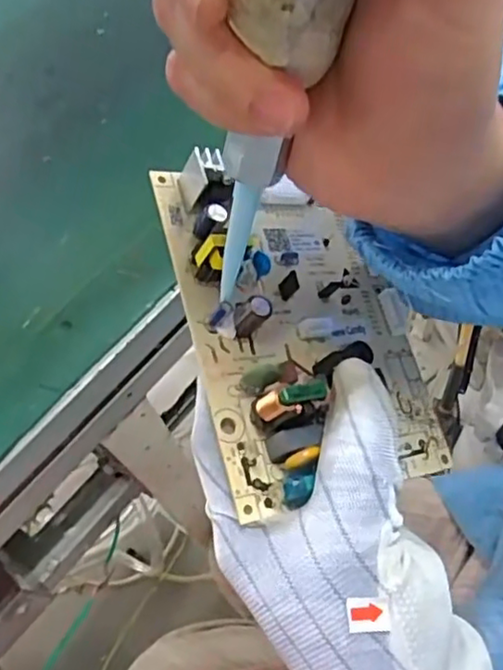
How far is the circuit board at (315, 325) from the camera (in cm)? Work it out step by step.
Edge pixels: (186, 162), (282, 507)
Actual size: about 14.1 cm
Size in the image = sqrt((282 - 186)^2 + (507 - 162)^2) = 358 px
Focal length: about 640 px
Distance from the camera = focal length * actual size / size in the image = 640 * 14.1 / 358 = 25.2 cm
